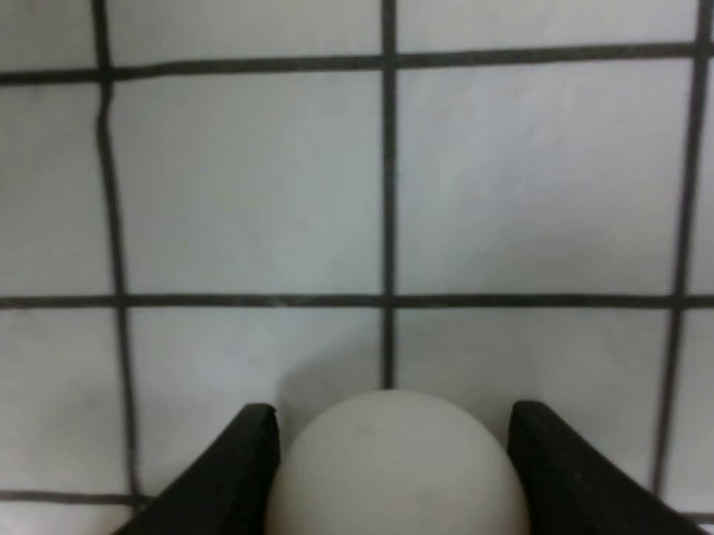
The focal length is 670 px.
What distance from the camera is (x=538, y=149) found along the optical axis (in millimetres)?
107

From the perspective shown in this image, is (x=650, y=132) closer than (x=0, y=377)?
Yes

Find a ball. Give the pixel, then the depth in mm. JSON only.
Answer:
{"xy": [396, 469], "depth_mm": 87}

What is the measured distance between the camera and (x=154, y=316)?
0.394 feet

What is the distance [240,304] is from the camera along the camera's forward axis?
0.12 metres

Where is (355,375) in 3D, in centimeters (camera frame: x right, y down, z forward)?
(0.0, 1.9, 11.8)

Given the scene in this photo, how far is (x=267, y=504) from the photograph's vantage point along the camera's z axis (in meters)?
0.10

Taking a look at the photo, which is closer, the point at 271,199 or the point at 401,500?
the point at 401,500

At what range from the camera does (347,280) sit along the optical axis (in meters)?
0.12

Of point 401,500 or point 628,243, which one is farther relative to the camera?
point 628,243

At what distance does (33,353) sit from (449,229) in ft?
0.26

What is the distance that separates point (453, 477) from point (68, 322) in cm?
7.4

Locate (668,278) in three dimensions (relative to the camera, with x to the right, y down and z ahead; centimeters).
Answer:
(5.0, 0.2, 10.9)

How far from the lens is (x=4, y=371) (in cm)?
12.5

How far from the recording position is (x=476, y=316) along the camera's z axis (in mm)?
114

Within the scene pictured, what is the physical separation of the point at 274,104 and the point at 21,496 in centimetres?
8.9

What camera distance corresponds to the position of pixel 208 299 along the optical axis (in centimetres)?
11.8

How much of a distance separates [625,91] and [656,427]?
5.6 cm
